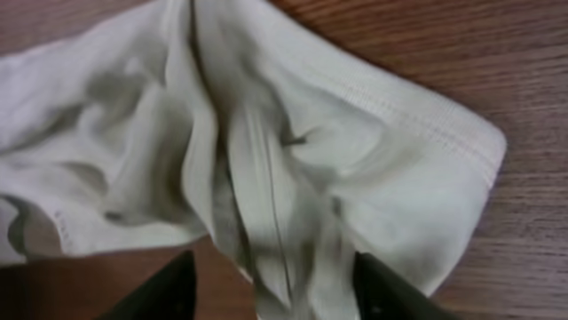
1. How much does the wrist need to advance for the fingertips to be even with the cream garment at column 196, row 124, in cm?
3.7
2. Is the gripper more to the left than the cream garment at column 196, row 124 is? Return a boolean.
False
